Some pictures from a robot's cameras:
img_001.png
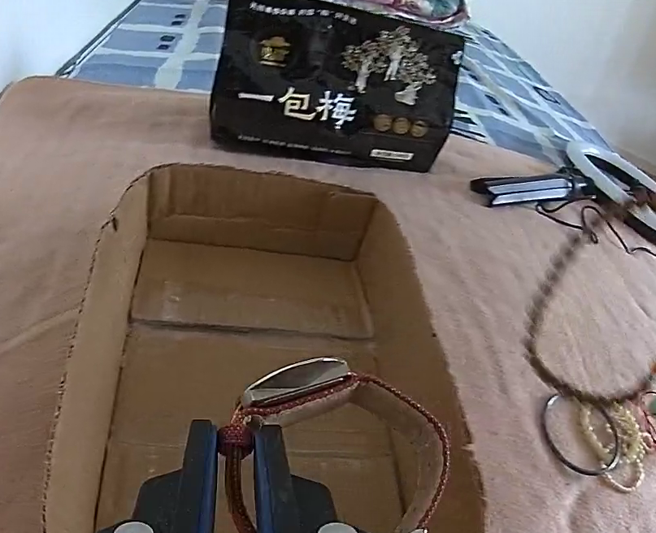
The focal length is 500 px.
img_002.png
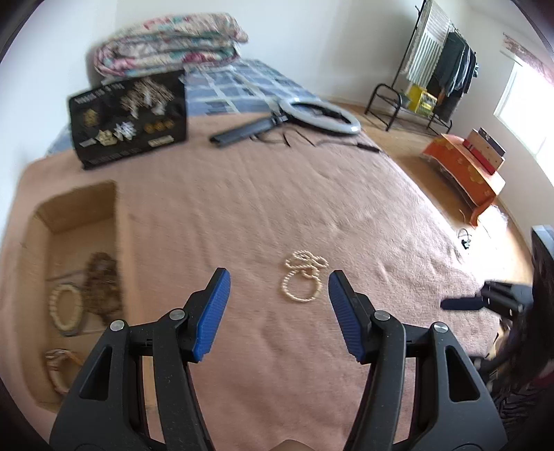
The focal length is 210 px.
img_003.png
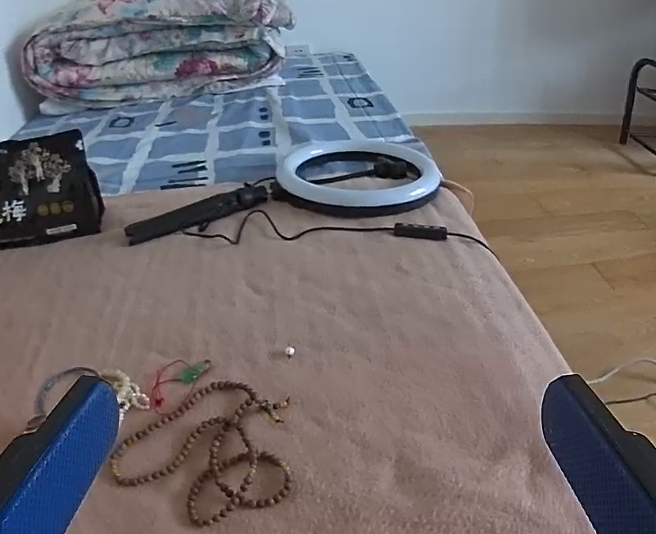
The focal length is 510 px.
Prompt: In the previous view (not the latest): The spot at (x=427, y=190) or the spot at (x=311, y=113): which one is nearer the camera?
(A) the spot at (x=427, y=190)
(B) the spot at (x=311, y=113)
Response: (B)

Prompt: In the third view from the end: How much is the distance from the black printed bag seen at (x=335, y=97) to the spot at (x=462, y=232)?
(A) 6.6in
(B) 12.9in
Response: (A)

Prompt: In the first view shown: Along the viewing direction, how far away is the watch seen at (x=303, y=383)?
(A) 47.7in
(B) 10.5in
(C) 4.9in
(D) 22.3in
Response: (C)

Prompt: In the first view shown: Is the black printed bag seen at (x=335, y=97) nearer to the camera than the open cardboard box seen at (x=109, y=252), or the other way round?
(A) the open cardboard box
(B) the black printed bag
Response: (A)

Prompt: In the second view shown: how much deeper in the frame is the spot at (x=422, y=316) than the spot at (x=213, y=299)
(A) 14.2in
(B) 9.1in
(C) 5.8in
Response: (C)

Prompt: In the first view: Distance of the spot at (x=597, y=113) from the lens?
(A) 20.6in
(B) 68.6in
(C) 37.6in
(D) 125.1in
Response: (B)

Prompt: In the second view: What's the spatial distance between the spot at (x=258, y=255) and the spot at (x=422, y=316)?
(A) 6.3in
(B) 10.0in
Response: (B)

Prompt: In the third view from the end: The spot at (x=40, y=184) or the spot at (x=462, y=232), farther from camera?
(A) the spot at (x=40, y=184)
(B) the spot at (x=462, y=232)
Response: (B)

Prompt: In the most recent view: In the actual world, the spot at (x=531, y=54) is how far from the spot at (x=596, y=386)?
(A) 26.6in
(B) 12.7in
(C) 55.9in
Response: (C)

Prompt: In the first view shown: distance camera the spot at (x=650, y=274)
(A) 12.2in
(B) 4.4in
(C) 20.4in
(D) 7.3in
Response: (C)

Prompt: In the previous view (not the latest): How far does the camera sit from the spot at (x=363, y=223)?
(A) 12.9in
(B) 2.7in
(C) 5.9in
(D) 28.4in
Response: (A)

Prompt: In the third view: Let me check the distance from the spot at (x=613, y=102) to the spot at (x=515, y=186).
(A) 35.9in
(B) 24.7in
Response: (A)

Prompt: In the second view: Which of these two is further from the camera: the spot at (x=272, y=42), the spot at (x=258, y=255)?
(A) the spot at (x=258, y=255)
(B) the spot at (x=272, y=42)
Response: (B)

